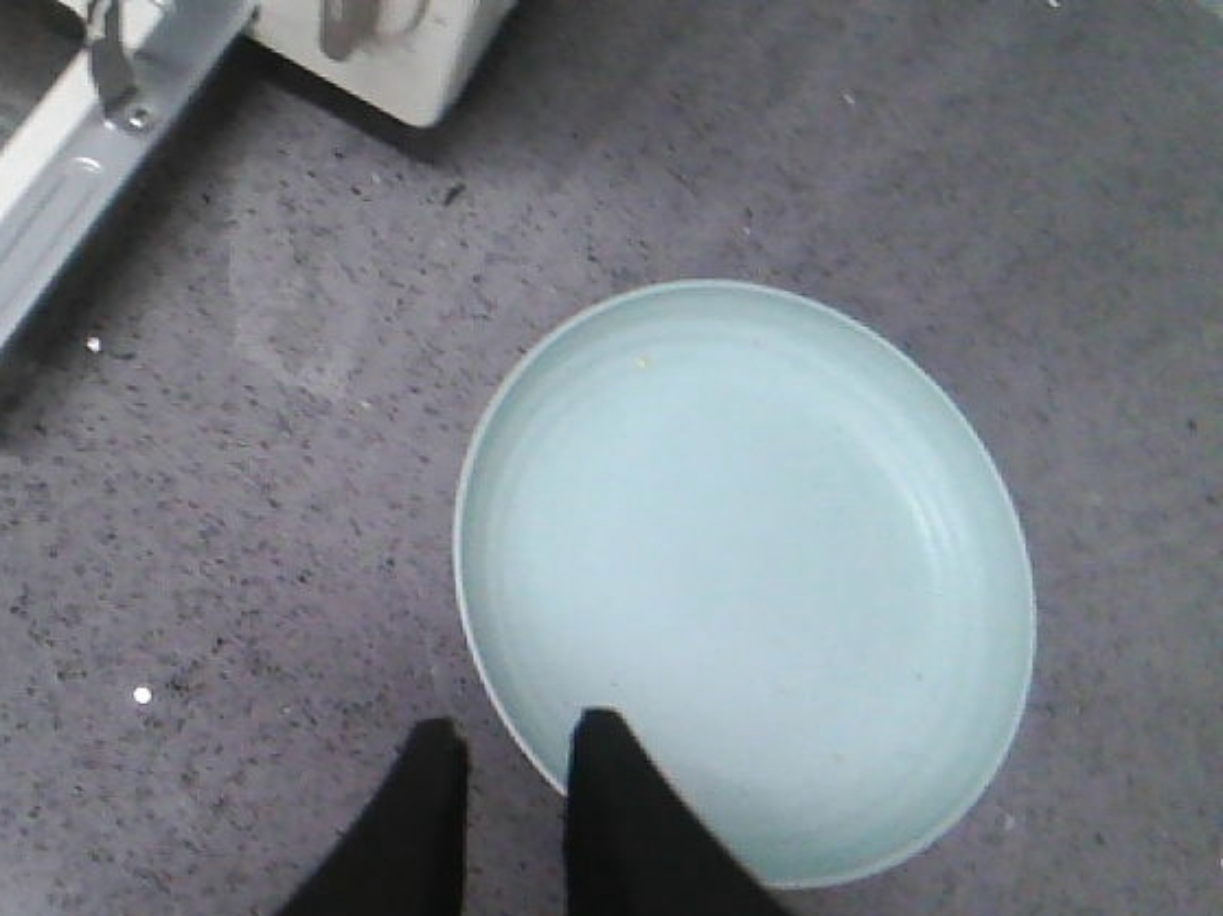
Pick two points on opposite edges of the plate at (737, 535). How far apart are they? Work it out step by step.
Real size ≈ 19.9 cm
Opposite edges: (471, 446), (1023, 699)
Apparent size = √((1023 − 471)² + (699 − 446)²) = 607 px
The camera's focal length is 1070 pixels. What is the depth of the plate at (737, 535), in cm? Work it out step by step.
Distance from the camera = focal length × real size / apparent size = 1070 × 19.9 / 607 = 35.1 cm
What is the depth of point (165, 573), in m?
0.316
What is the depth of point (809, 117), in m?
0.447
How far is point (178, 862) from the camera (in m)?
0.293
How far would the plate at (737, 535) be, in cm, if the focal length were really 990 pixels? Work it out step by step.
Distance from the camera = focal length × real size / apparent size = 990 × 19.9 / 607 = 32.5 cm
